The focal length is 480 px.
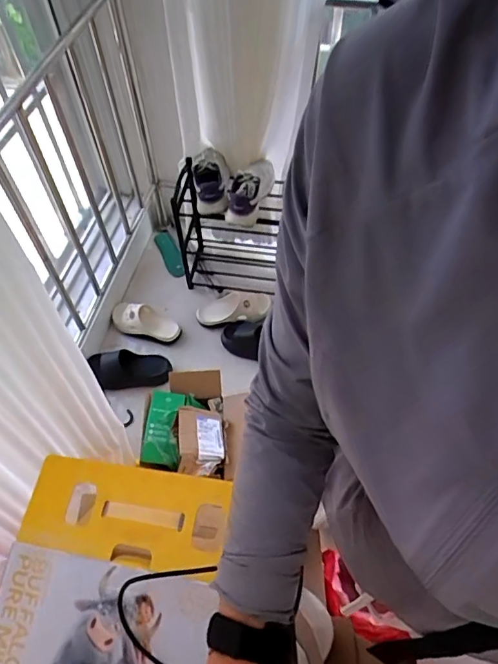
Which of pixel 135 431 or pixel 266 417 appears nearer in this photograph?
pixel 266 417

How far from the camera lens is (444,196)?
0.666ft

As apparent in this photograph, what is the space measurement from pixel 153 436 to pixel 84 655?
0.699 meters

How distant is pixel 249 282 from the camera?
1736mm

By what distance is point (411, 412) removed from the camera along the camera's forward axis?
0.241 m

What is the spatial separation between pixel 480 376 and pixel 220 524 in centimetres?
57.2

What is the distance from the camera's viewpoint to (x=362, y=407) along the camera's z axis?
10.11 inches

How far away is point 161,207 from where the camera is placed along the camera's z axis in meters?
1.862

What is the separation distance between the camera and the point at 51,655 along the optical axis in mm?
540

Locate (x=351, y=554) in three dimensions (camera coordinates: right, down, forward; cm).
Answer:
(9.1, 19.7, 42.5)

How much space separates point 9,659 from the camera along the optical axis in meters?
0.543

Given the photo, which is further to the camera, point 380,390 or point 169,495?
point 169,495

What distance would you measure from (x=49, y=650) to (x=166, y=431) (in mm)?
698

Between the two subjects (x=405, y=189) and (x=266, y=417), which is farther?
(x=266, y=417)

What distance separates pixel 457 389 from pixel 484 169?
98 millimetres

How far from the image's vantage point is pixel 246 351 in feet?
4.946

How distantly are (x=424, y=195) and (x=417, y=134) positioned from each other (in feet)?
0.086

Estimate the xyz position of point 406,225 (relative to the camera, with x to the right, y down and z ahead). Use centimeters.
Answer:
(7.2, -4.9, 21.8)

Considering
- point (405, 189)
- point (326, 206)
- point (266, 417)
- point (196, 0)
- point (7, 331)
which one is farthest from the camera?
point (196, 0)

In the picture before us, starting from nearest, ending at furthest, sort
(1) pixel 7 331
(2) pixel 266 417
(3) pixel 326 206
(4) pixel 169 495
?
(3) pixel 326 206 < (2) pixel 266 417 < (4) pixel 169 495 < (1) pixel 7 331

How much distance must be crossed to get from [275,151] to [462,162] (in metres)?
1.364

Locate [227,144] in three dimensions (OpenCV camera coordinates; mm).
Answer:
(-67, -584, 1495)

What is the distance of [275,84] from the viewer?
1.320m
